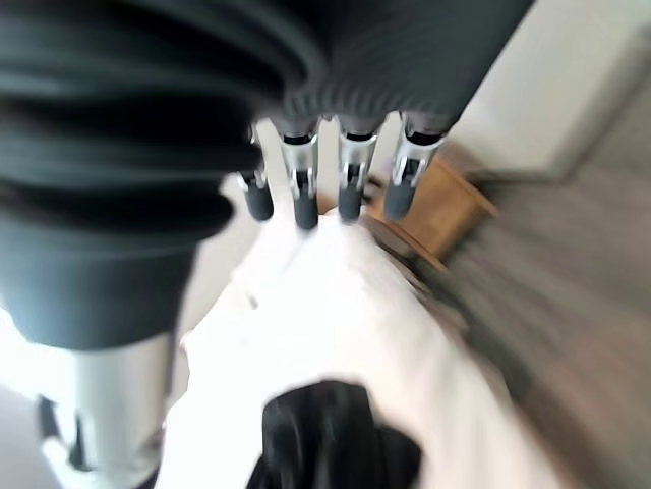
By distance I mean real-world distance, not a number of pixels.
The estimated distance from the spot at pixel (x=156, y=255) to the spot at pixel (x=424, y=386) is 38.8 cm.
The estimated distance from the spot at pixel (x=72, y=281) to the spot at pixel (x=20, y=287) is 1.1 cm.
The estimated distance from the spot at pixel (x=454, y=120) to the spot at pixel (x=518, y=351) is 109.7 cm.
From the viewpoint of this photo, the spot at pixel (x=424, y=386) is 39.0 cm away.
